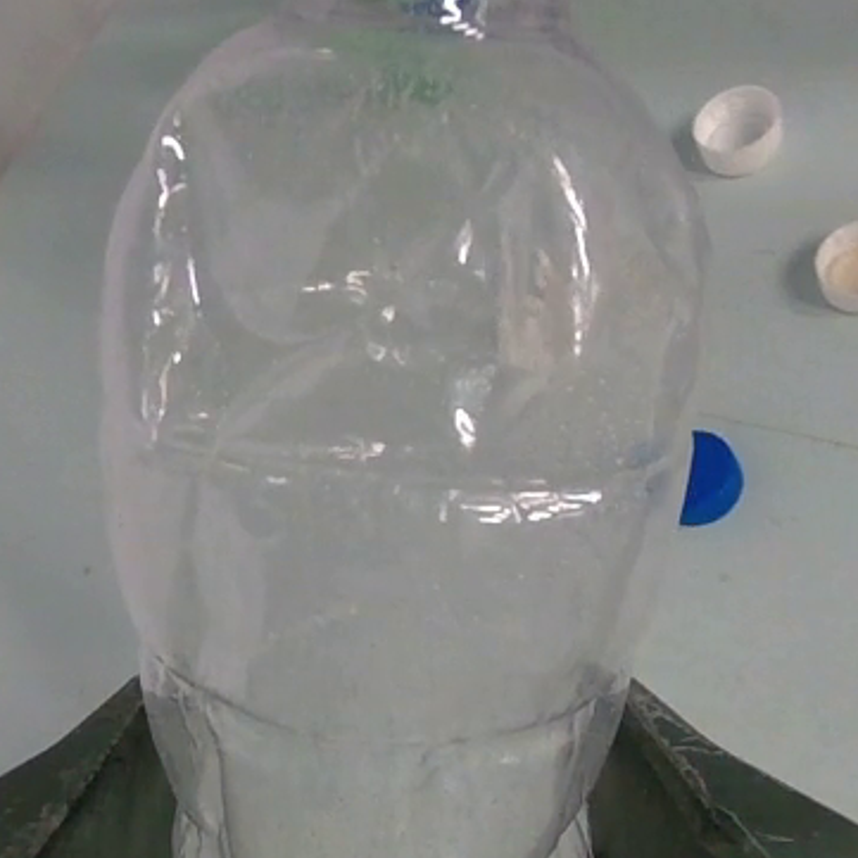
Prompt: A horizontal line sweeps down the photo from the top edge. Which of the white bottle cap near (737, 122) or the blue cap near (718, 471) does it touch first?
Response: the white bottle cap

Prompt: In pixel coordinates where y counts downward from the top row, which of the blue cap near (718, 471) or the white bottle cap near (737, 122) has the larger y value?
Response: the blue cap

